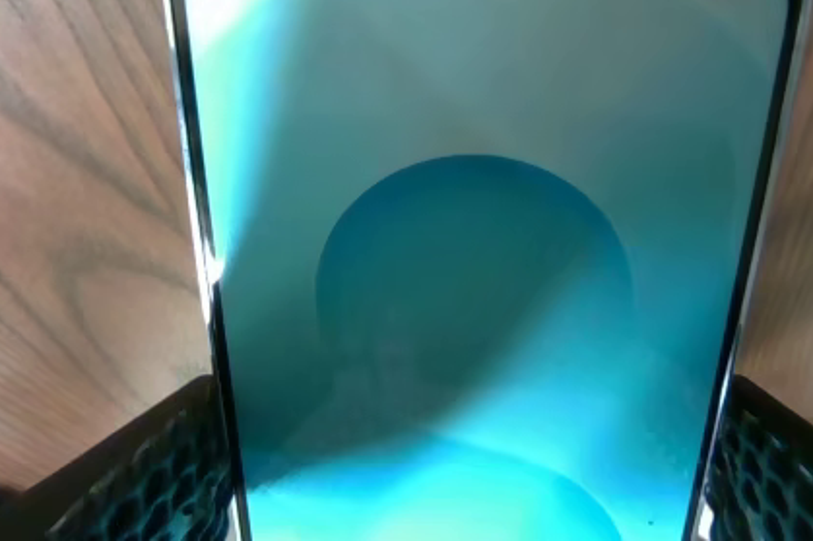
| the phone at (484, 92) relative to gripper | 0 centimeters to the right, then 5 centimeters up, then 0 centimeters forward |
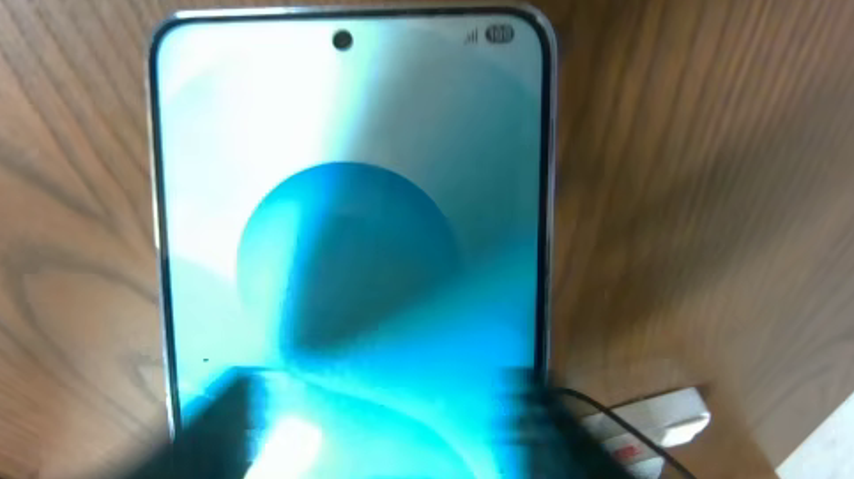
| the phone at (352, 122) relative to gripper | 0 centimeters to the left, then 4 centimeters up, then 2 centimeters forward |
